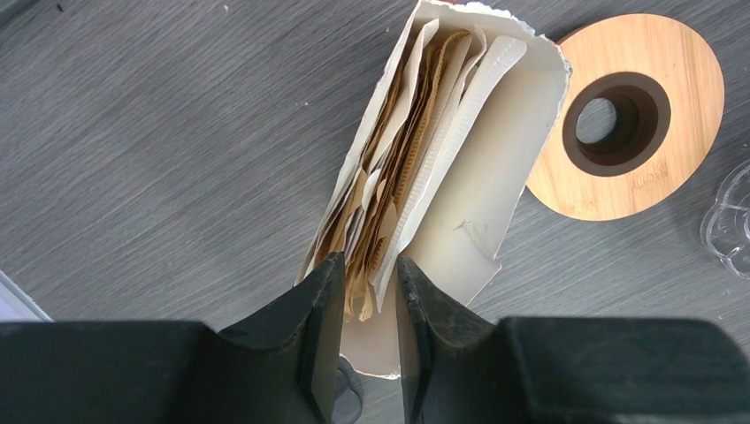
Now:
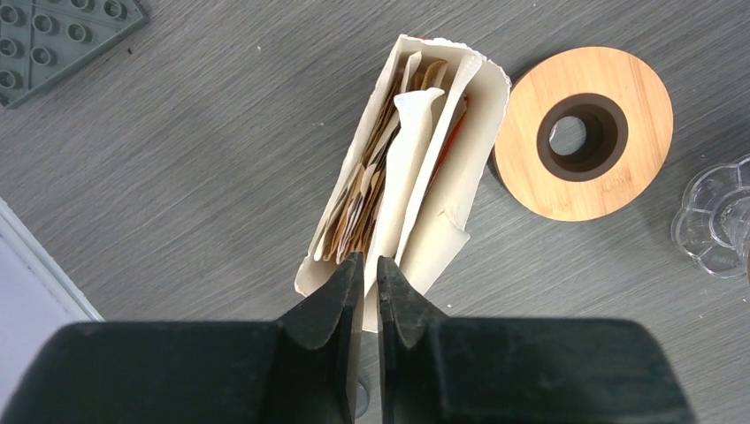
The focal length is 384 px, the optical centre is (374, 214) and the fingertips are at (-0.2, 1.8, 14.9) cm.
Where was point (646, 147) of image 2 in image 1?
[689, 137]
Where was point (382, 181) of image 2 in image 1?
[389, 192]
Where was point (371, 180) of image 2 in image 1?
[375, 191]
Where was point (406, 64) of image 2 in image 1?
[419, 34]
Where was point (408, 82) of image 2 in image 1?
[420, 59]
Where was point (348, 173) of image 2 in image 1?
[347, 178]
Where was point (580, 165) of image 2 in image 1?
[610, 157]
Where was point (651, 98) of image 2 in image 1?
[701, 79]
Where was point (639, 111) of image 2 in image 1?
[685, 95]
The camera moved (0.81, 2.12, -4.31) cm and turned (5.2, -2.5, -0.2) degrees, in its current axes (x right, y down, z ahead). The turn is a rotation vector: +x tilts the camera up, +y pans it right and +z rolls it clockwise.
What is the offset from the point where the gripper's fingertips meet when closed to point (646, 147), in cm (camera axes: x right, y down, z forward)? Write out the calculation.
In image 1: (689, 137)
Lens distortion: small
With the camera's turn undone = (689, 137) rotated by (-5.2, 2.5, 0.2) degrees = (714, 172)
Parallax in x = 714 - 646 = 68 px
Pixels from centre = 714 - 374 = 340 px
Depth = (focal length · move right - pixels from centre · move ahead) / parallax = (384 · 0.81 - 340 · (-4.31)) / 68 = (311.04 - (-1465.4)) / 68 = 1776.44 / 68 = 26.1 cm
Right of the camera ≈ 18.8 cm
Down from the camera ≈ -4.7 cm
Offset = (right, down, depth) - fingertips = (18.8, -4.7, 26.1) - (-0.2, 1.8, 14.9) = (19.0, -6.5, 11.2) cm
If I closed now, would that point be between the fingertips? no
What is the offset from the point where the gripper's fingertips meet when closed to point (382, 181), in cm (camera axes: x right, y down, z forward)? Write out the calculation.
In image 1: (389, 192)
Lens distortion: small
With the camera's turn undone = (389, 192) rotated by (-5.2, 2.5, 0.2) degrees = (406, 227)
Parallax in y = 227 - 181 = 46 px
Pixels from centre = 227 - 214 = 13 px
Depth = (focal length · move down - pixels from centre · move ahead) / parallax = (384 · 2.12 - 13 · (-4.31)) / 46 = (814.08 - (-56.03)) / 46 = 870.11 / 46 = 18.9 cm
Right of the camera = (x - centre x) · depth / focal length = (382 - 374) · 18.9 / 384 = 0.4 cm
Down from the camera = (y - centre y) · depth / focal length = (181 - 214) · 18.9 / 384 = -1.6 cm
Offset = (right, down, depth) - fingertips = (0.4, -1.6, 18.9) - (-0.2, 1.8, 14.9) = (0.6, -3.4, 4.0) cm
If I closed now, would that point be between the fingertips? no
